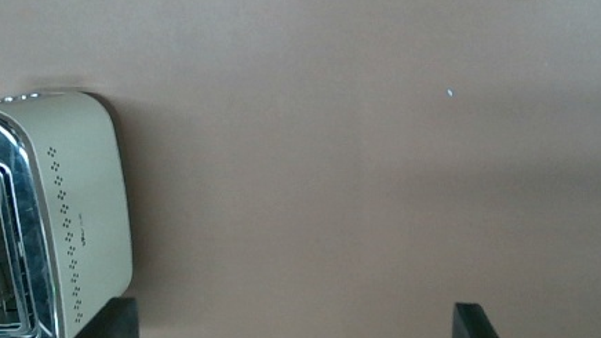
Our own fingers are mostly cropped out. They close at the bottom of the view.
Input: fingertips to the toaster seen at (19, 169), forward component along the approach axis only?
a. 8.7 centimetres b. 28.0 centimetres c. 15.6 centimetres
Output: b
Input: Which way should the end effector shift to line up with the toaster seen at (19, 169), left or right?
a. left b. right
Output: a
